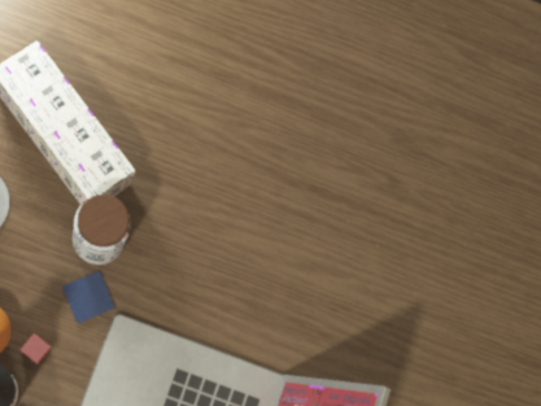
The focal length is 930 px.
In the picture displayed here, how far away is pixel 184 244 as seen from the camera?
1199mm

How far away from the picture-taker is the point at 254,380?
1.167m

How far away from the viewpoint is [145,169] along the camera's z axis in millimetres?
1210

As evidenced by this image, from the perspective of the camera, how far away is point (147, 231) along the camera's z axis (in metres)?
1.192

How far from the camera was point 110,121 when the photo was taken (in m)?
1.214

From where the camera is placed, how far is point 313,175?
126.0cm

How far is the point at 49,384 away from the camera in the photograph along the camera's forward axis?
3.678ft
